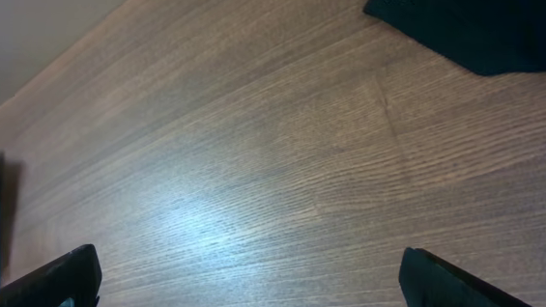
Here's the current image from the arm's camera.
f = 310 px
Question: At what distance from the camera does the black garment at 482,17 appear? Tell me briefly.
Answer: Looks like 223 mm.

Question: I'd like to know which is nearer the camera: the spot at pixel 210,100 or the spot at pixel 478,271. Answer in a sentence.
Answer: I'd say the spot at pixel 478,271.

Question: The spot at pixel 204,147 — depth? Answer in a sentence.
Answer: It's 327 mm away.

